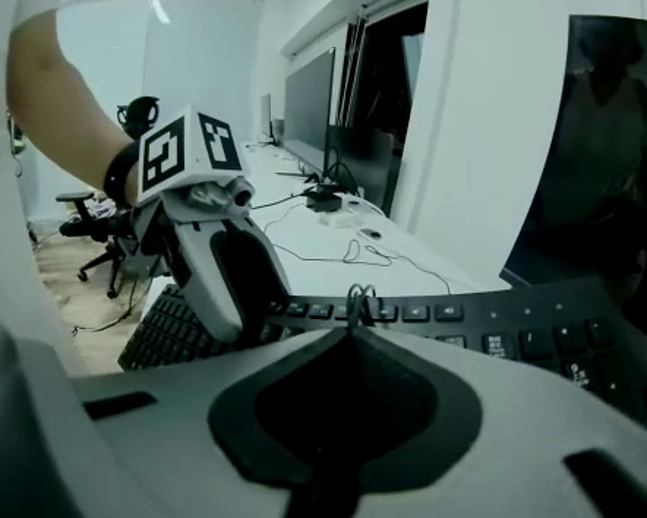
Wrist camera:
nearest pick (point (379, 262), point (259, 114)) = point (379, 262)
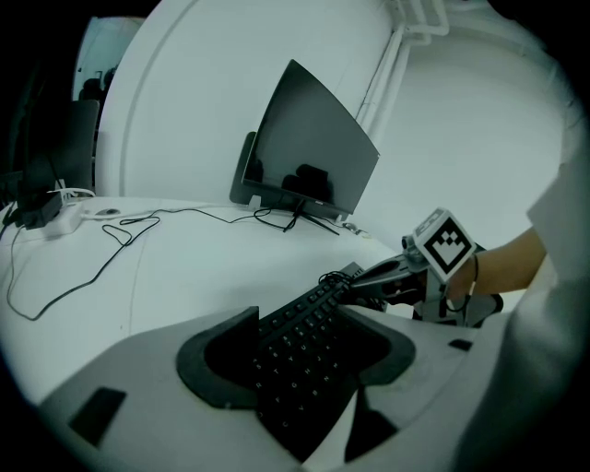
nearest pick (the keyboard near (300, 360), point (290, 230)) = keyboard near (300, 360)
